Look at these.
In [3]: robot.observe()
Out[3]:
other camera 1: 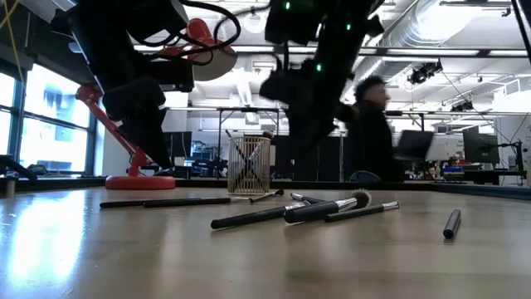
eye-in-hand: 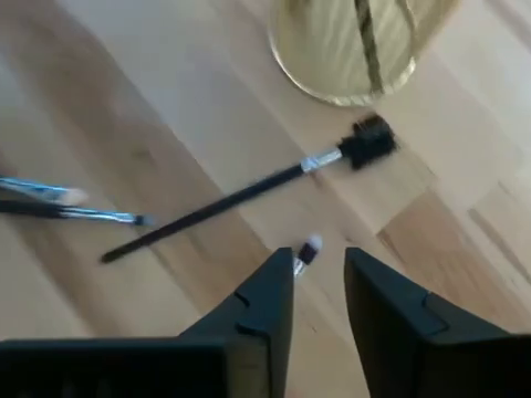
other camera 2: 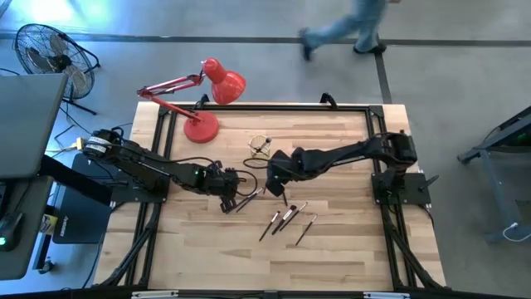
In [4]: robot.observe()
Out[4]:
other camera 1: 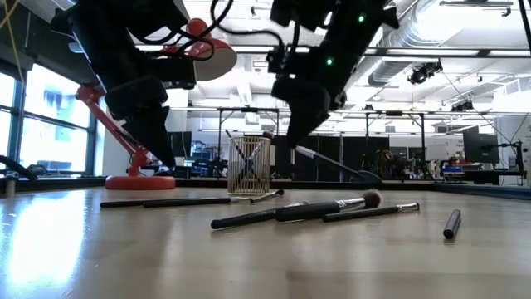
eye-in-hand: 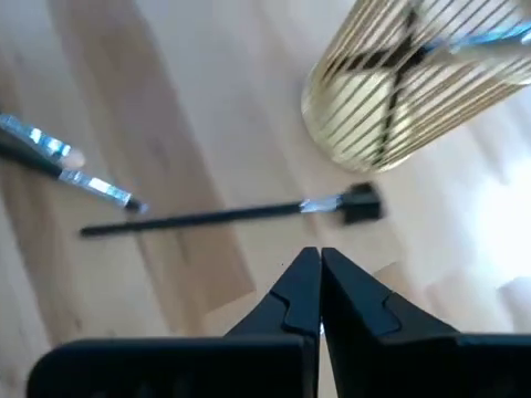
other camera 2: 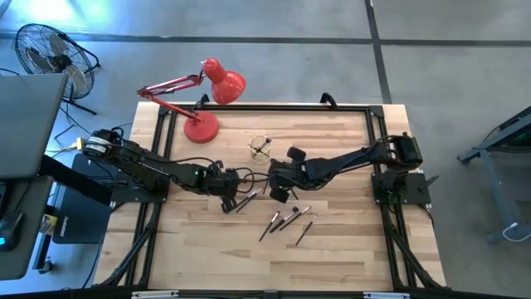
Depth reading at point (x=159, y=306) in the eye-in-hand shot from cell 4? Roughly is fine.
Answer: 16 centimeters.
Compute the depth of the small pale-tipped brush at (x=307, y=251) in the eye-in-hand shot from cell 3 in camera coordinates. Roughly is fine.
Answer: 17 centimeters.
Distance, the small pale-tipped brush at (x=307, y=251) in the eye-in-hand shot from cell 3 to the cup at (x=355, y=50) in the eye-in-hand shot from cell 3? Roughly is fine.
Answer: 10 centimeters.
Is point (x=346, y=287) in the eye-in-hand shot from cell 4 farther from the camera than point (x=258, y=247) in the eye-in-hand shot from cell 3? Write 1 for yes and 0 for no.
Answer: 0
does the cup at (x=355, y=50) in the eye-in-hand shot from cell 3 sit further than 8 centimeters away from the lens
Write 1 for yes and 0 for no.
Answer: 1
